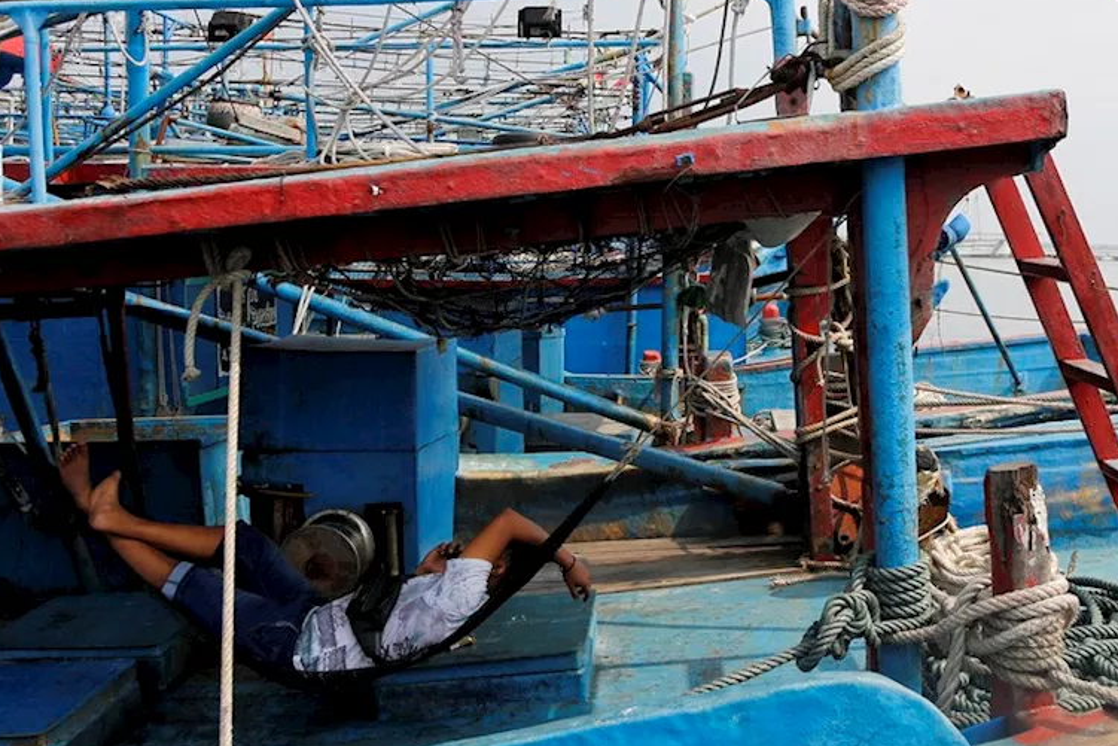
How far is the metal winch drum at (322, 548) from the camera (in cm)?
432.0
